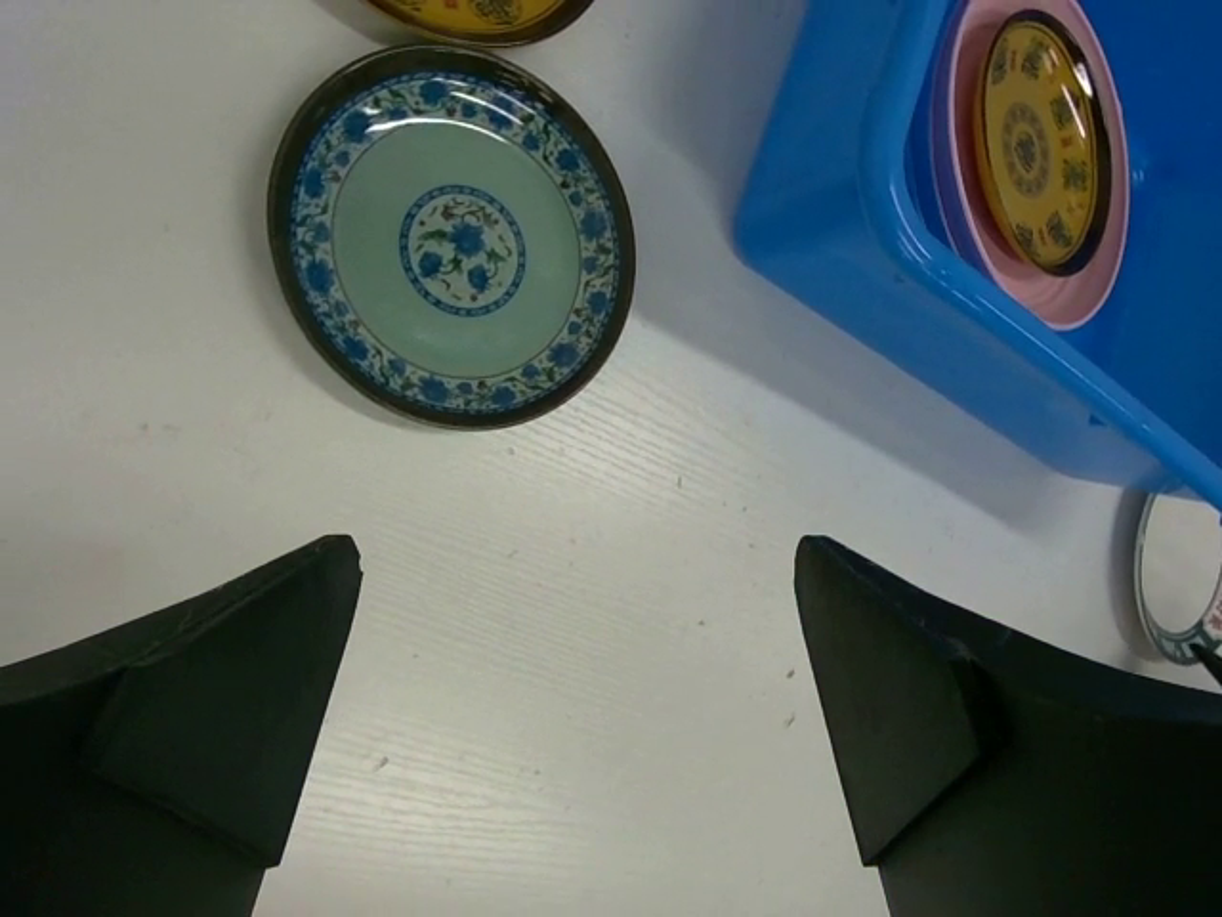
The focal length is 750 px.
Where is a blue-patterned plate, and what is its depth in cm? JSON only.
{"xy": [451, 224], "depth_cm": 30.7}
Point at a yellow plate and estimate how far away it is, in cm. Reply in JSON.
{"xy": [1041, 134], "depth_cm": 43.6}
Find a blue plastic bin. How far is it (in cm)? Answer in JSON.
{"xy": [1114, 400], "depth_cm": 32.5}
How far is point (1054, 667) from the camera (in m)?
0.08
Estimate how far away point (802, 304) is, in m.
0.40
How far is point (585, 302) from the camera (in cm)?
33.4
